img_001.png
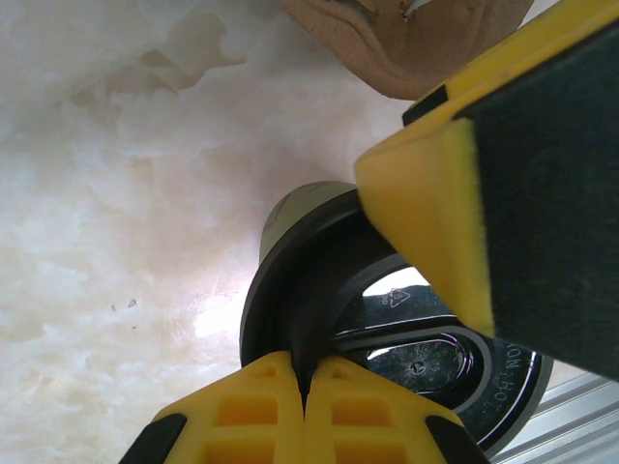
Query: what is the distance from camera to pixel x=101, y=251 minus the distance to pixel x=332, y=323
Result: The difference in camera distance, pixel x=101, y=251 minus pixel x=332, y=323, is 0.107 m.
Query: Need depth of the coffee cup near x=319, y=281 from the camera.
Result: The coffee cup near x=319, y=281 lies at roughly 0.087 m from the camera.
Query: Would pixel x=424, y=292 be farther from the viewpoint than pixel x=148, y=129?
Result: no
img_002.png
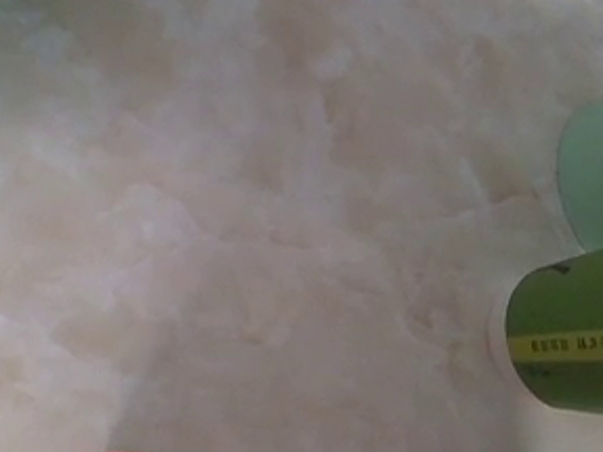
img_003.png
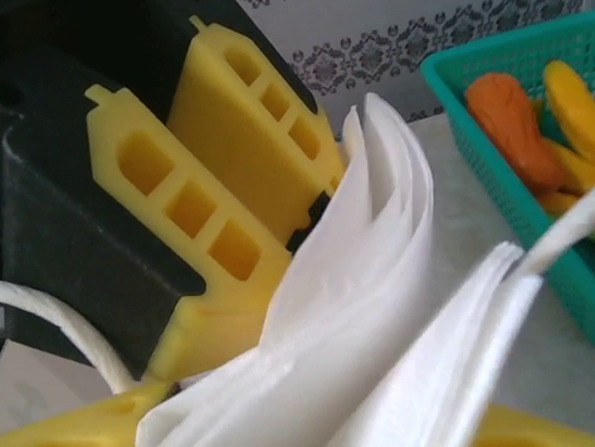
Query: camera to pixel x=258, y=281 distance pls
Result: The depth of pixel x=258, y=281 is 0.091 m.
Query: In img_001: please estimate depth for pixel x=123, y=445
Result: The distance between the lens and pixel x=123, y=445 is 0.222 m.
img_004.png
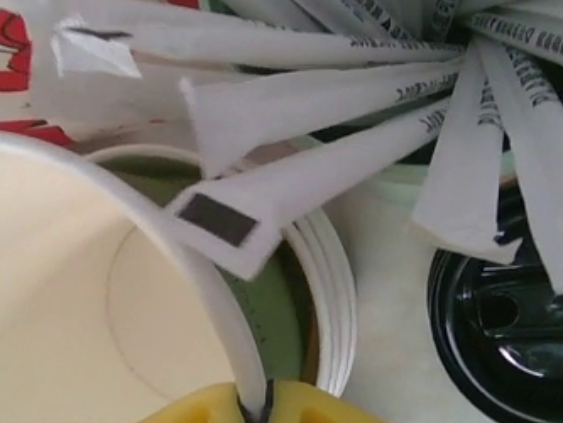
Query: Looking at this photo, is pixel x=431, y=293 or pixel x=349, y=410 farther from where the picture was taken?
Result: Of the two, pixel x=431, y=293 and pixel x=349, y=410, the farther is pixel x=431, y=293.
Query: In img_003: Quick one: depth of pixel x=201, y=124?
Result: From the lens, pixel x=201, y=124 is about 0.119 m away.
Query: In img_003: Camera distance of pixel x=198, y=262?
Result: Seen from the camera, pixel x=198, y=262 lies at a depth of 0.083 m.
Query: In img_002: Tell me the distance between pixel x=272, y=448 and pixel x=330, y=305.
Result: The actual distance between pixel x=272, y=448 and pixel x=330, y=305 is close to 0.066 m.
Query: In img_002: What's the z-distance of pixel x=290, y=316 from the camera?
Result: Pixel x=290, y=316 has a depth from the camera of 0.351 m.
